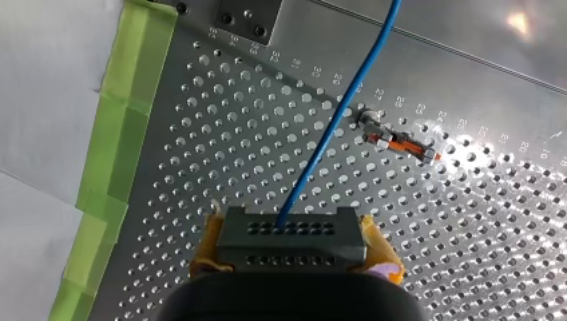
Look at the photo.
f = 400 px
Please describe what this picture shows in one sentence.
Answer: A dark gripper with a blue cable running across the view is positioned above a perforated metal surface, on which a small orange and metallic object rests near strips of green tape.
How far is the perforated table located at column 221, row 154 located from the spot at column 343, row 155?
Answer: 11.6 centimeters
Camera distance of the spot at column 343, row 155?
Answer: 37.9 centimeters
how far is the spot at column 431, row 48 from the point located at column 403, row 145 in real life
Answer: 17.9 centimeters
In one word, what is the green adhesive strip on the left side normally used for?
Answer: Masking
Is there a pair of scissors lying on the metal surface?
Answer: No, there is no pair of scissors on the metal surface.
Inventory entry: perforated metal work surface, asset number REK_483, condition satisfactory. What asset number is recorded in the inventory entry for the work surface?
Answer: Asset number REK_483
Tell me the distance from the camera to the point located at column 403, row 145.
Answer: 21.6 centimeters
